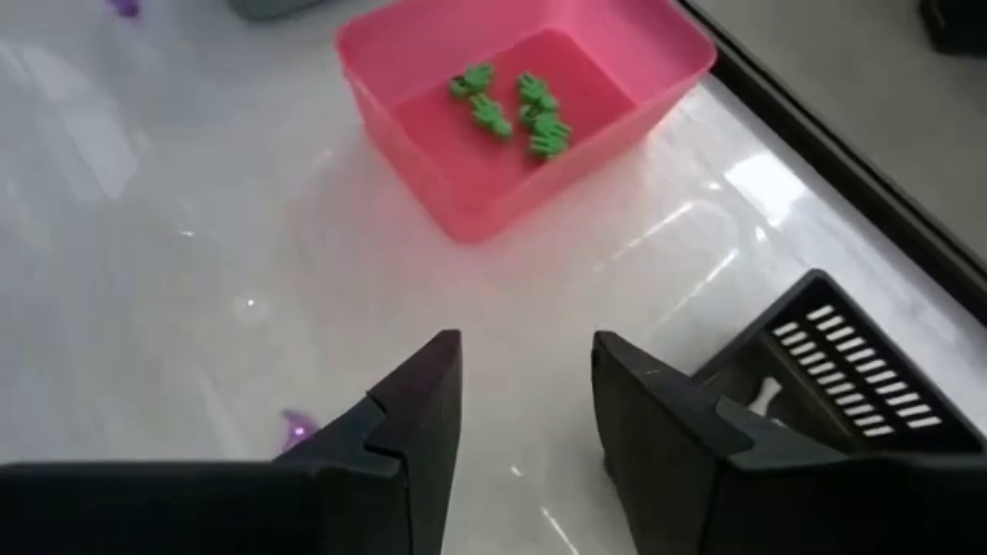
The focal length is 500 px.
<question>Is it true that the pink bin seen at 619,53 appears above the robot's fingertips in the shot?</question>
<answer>yes</answer>
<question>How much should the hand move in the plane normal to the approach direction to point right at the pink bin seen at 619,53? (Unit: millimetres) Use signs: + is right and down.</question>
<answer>(75, -76)</answer>
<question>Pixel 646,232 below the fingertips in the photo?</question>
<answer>no</answer>
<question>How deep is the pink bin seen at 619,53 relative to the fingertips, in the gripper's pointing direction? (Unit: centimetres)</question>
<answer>27.1</answer>
